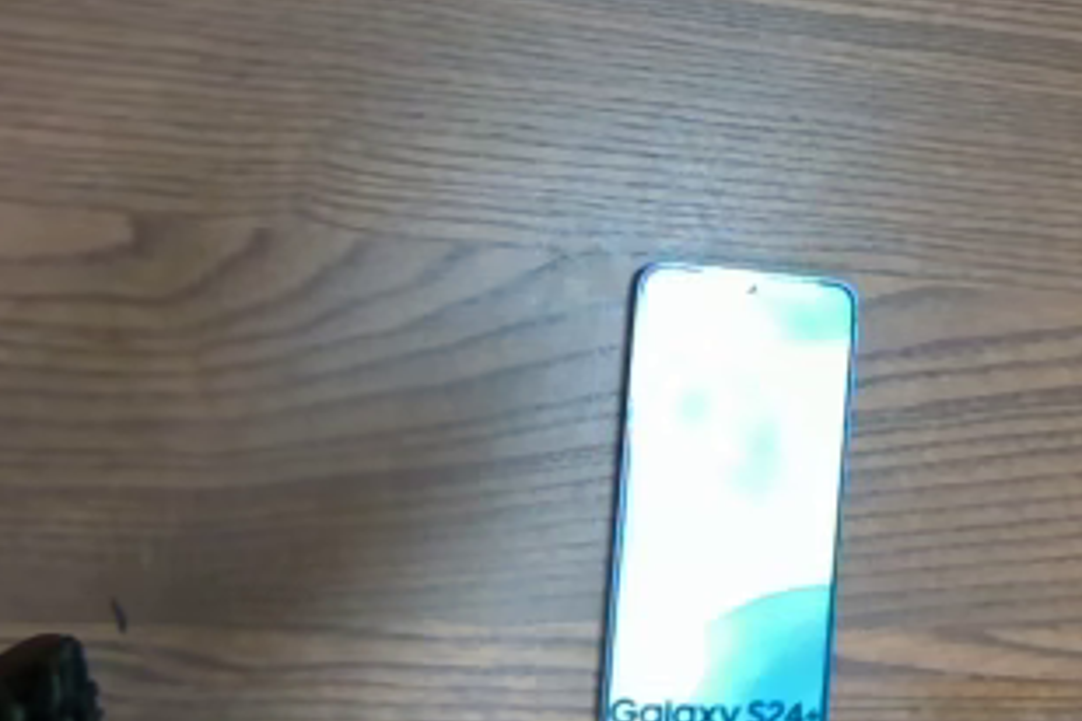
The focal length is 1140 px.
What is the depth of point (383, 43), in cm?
36.3
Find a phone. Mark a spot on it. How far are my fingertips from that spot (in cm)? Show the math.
Where the fingertips would meet: pixel (639, 702), depth ≈ 9.5 cm
Phone: pixel (744, 334), depth ≈ 37.4 cm
Forward = object depth − fingertip depth = 37.4 − 9.5 = 27.9 cm
Right of the fingertips ≈ 3.2 cm
Down from the fingertips ≈ -2.3 cm
Total distance = √(forward² + right² + down²) = √(27.9² + 3.2² + (-2.3)²) = 28.2 cm
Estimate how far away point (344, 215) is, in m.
0.358
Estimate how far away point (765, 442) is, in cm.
37.4
